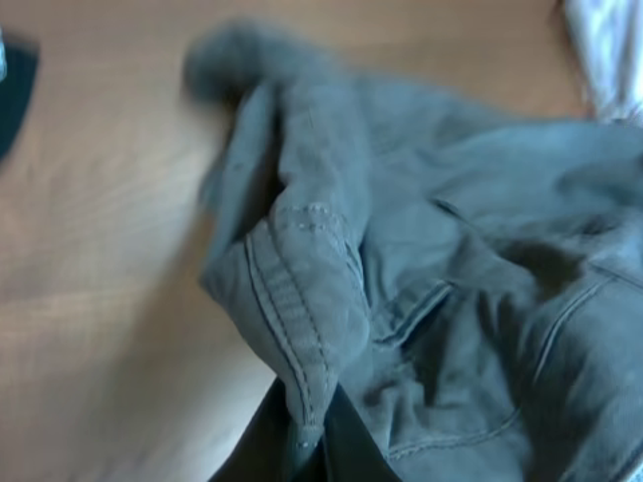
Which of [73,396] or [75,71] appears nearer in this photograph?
[73,396]

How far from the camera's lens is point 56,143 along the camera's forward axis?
1.361ft

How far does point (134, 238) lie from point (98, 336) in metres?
0.10

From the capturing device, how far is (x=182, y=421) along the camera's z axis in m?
0.42

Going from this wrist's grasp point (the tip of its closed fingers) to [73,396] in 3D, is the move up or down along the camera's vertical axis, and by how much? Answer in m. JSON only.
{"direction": "down", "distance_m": 0.111}

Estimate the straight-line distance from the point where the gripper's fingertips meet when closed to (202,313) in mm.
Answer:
361

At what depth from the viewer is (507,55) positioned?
22.64 inches

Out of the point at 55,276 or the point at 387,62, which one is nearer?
the point at 55,276

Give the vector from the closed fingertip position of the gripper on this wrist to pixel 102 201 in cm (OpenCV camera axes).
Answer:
(-21.2, -7.3, 32.5)

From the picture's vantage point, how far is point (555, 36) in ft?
1.97

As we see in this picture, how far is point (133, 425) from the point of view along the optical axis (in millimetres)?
406

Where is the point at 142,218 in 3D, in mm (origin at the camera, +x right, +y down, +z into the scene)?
(-179, -22, 429)

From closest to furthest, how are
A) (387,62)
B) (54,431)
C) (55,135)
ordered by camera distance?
(54,431)
(55,135)
(387,62)

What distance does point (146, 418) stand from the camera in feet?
1.34

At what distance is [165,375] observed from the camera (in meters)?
0.42

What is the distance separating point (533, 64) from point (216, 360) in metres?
0.55

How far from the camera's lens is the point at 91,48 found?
434mm

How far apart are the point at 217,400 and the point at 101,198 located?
23.1 centimetres

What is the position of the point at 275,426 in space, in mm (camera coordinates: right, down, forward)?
(-7, 29, 68)

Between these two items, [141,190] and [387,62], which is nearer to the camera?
[141,190]

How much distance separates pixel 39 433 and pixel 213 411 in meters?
0.15

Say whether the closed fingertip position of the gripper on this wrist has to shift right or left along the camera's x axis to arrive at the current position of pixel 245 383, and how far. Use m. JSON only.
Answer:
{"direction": "left", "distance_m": 0.073}

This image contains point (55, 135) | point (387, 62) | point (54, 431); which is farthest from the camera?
point (387, 62)

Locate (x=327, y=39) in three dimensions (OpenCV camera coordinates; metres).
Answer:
(0.007, -0.235, 0.507)

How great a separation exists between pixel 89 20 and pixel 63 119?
109 millimetres

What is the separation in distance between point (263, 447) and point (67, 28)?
1.662ft

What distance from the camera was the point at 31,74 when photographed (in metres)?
0.41
